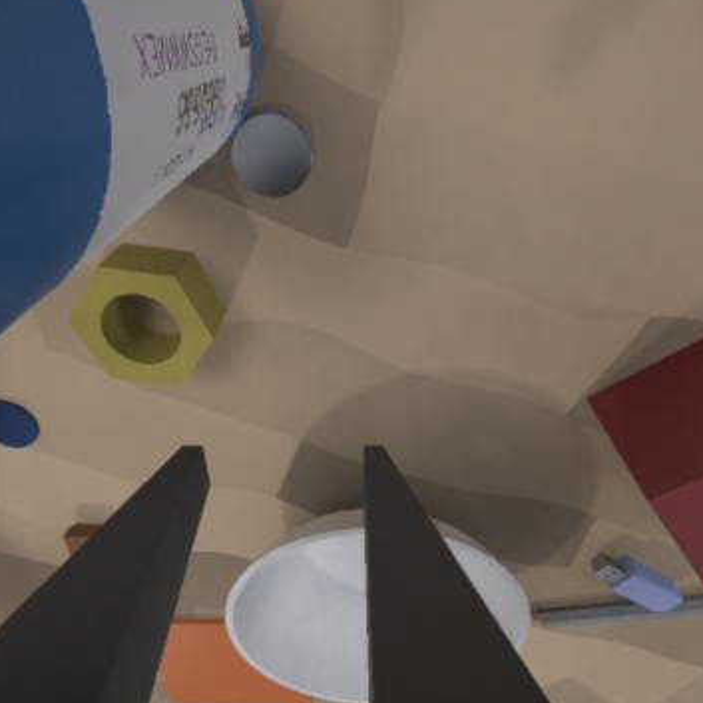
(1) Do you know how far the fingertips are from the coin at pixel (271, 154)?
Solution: 8.7 centimetres.
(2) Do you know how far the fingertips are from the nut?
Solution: 7.8 centimetres.
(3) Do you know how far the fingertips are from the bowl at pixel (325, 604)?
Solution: 15.5 centimetres.
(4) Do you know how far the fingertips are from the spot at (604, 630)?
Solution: 23.3 centimetres.
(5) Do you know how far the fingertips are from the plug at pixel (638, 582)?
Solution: 19.0 centimetres.
